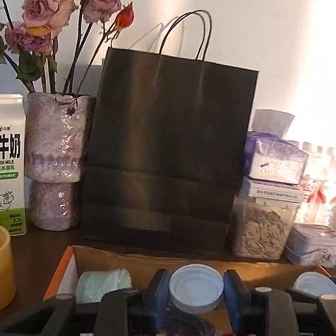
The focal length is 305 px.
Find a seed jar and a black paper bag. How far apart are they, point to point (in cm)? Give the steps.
Seed jar: at (261, 233), depth ≈ 52.9 cm
Black paper bag: at (167, 151), depth ≈ 48.4 cm
Gap across the image ≈ 21.0 cm
Depth gap = 52.9 - 48.4 = 4.5 cm
Straight-line distance = √(gap across the image² + depth gap²) = √(21.0² + 4.5²) = 21.5 cm
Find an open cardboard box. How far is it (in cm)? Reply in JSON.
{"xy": [61, 273], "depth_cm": 27.6}
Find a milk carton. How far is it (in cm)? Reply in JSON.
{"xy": [4, 163], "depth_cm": 40.0}
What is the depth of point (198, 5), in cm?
50.4
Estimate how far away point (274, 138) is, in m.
0.47
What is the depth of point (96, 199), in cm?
49.1
